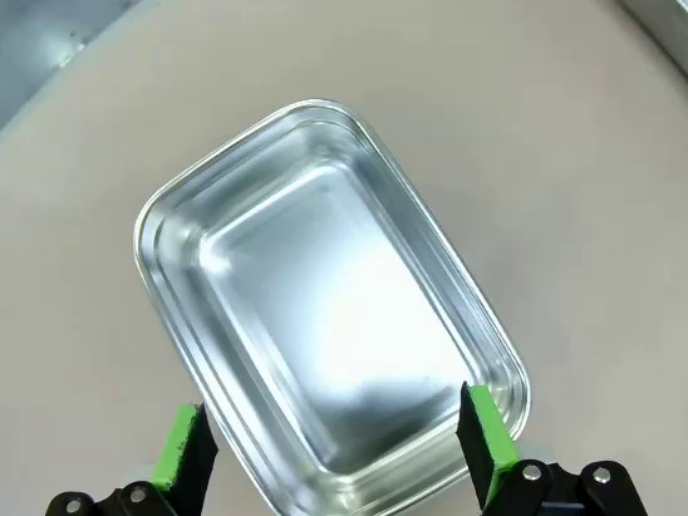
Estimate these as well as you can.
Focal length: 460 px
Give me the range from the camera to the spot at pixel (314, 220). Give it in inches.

10.1 inches

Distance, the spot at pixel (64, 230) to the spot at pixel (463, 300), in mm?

258 millimetres

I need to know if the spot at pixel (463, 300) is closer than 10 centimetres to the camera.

no

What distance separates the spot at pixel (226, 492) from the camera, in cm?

23.7 centimetres

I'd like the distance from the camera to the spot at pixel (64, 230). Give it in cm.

27.2 centimetres

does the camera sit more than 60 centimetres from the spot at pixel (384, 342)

no

